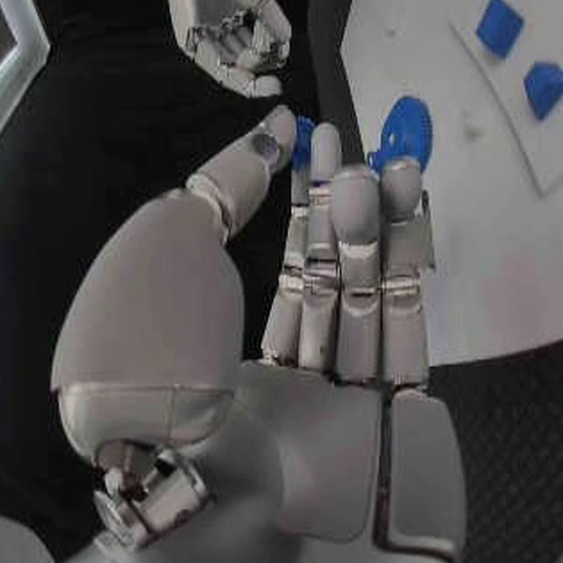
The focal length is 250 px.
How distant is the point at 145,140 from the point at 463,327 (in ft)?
3.418

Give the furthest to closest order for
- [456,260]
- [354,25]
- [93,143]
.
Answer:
[93,143] > [354,25] > [456,260]

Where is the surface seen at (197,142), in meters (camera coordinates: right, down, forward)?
(-0.317, -0.419, 0.821)

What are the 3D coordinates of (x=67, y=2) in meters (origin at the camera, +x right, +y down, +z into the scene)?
(-1.170, -1.181, 0.604)

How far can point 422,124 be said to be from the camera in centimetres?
14.8

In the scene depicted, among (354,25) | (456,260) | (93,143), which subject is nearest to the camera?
(456,260)

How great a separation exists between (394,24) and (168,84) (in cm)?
104.8

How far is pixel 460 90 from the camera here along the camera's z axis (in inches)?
4.51

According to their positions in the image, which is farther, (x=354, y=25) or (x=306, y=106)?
(x=306, y=106)

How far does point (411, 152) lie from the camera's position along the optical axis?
158mm

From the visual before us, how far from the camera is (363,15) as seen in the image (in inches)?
9.04

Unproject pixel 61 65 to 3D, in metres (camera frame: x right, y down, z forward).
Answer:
(-1.278, -0.959, 0.792)

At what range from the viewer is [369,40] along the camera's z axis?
0.750 feet

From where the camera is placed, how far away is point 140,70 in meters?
0.848

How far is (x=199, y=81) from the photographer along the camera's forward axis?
34.40 inches

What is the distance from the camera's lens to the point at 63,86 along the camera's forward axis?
30.64 inches

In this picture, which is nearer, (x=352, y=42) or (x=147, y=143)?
(x=352, y=42)

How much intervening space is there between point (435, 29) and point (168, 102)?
1.039 metres

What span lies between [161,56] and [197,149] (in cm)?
55.1

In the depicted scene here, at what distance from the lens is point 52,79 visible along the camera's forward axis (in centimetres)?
77.3

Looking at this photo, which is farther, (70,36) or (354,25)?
(70,36)

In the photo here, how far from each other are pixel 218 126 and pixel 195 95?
0.185m

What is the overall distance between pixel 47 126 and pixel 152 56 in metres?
0.634
